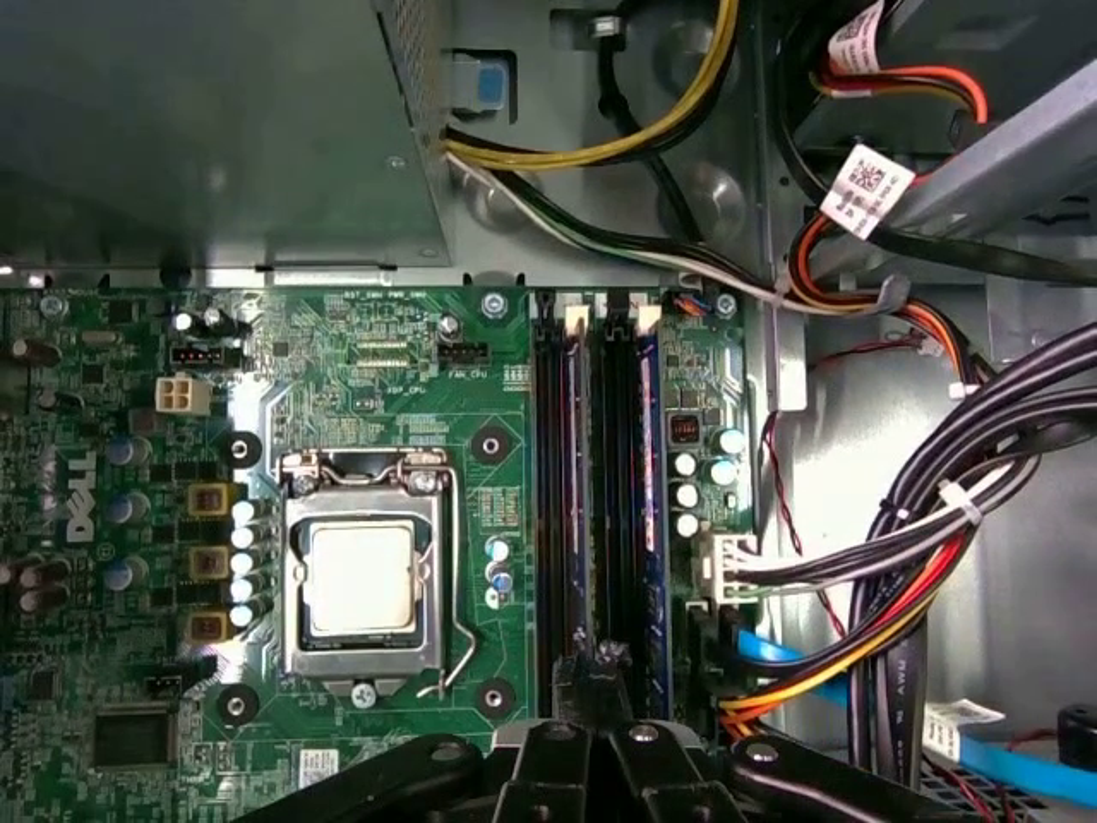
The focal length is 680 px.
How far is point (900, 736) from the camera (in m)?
0.153
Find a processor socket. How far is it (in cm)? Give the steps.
Position in the image: (364, 575)
Edges: (369, 450), (369, 678)
Size in pixels = 678 − 450 = 228 px
Physical size ≈ 6.6 cm
Depth = focal length × physical size ÷ size in pixels = 680 × 6.6 ÷ 228 = 19.7 cm
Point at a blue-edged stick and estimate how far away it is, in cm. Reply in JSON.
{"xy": [648, 498], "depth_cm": 19.1}
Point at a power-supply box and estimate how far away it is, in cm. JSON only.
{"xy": [206, 119], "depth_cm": 12.6}
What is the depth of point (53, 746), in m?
0.194
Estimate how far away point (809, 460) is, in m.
0.229
